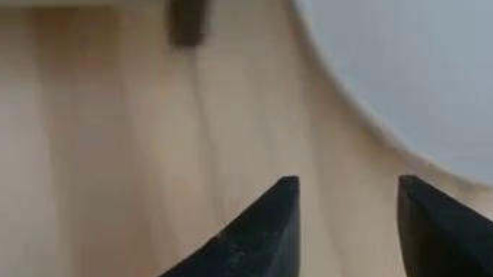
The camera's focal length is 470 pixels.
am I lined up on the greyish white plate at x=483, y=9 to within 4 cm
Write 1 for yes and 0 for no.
0

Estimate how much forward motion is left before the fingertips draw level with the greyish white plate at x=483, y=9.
The greyish white plate at x=483, y=9 is 12.1 cm ahead.

